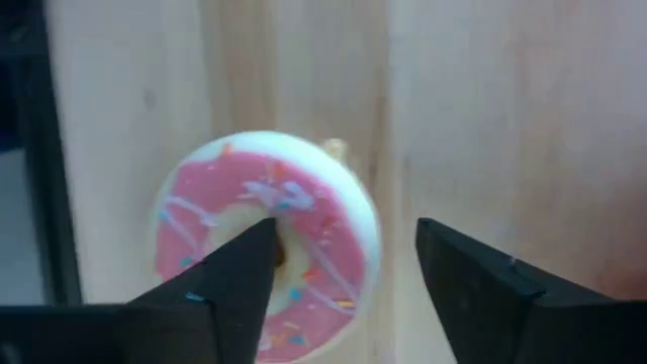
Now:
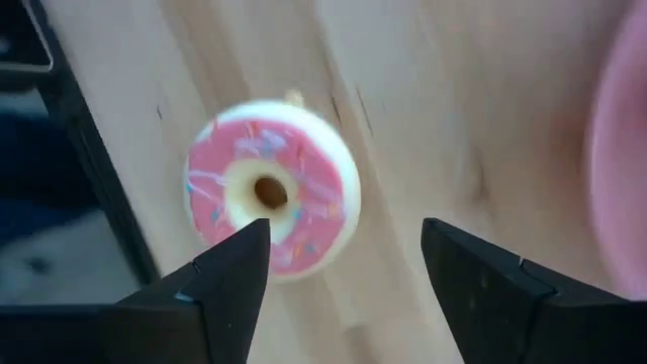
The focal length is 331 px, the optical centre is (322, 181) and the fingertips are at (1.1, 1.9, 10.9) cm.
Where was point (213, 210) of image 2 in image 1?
[187, 254]
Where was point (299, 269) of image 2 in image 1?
[277, 360]
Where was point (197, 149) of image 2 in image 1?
[190, 170]
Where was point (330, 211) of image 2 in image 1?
[338, 302]
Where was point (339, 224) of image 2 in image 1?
[345, 320]
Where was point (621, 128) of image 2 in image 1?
out of view
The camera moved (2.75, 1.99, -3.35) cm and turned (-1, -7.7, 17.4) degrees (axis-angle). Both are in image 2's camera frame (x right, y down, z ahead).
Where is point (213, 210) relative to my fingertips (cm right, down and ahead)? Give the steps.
Same point in image 1: (187, 254)
Lens distortion: small
Corrected for the turn = (187, 254) rotated by (1, 7.7, -17.4) degrees = (262, 274)
Disparity in y = 274 - 210 = 64 px
Pixels from centre = 274 - 181 = 93 px
Depth = (focal length * move down - pixels from centre * move ahead) / disparity = (331 * 1.99 - 93 * (-3.35)) / 64 = (658.69 - (-311.55)) / 64 = 970.24 / 64 = 15.2 cm
Right of the camera = (x - centre x) * depth / focal length = (213 - 322) * 15.2 / 331 = -5.0 cm
Down from the camera = (y - centre y) * depth / focal length = (210 - 181) * 15.2 / 331 = 1.3 cm
Offset = (right, down, depth) - fingertips = (-5.0, 1.3, 15.2) - (1.1, 1.9, 10.9) = (-6.1, -0.6, 4.3) cm
If I closed now, would that point be between the fingertips? no
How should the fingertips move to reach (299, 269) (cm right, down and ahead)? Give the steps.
Same point in image 1: (277, 360)
Lens distortion: small
Corrected for the turn = (277, 360) rotated by (1, 7.7, -17.4) degrees = (375, 352)
Disparity in y = 352 - 269 = 83 px
Pixels from centre = 352 - 181 = 171 px
Depth = (focal length * move down - pixels from centre * move ahead) / disparity = (331 * 1.99 - 171 * (-3.35)) / 83 = (658.69 - (-572.85)) / 83 = 1231.54 / 83 = 14.8 cm
Right of the camera = (x - centre x) * depth / focal length = (299 - 322) * 14.8 / 331 = -1.0 cm
Down from the camera = (y - centre y) * depth / focal length = (269 - 181) * 14.8 / 331 = 3.9 cm
Offset = (right, down, depth) - fingertips = (-1.0, 3.9, 14.8) - (1.1, 1.9, 10.9) = (-2.1, 2.0, 3.9) cm
If I closed now, would that point be between the fingertips? no
